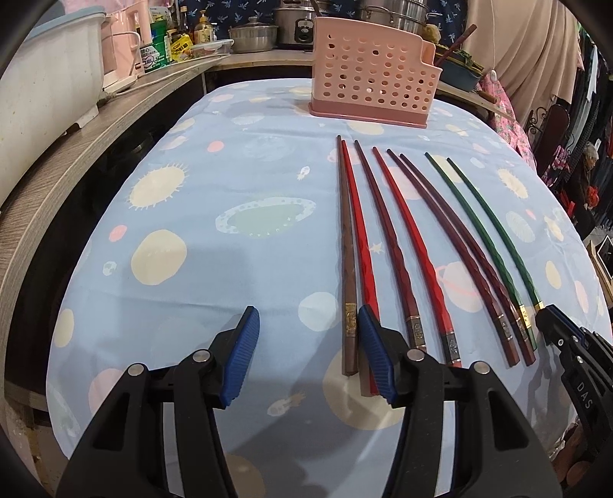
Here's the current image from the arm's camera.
> What's the distance to the point at (250, 126) from the camera position in cm?
The point at (250, 126) sits about 26.0 cm away.
> Of the two, the point at (390, 100) and the point at (179, 276), which is closest to the camera?
The point at (179, 276) is nearer the lens.
> Less than 8 cm from the camera: is that where the point at (219, 303) is? True or false?
False
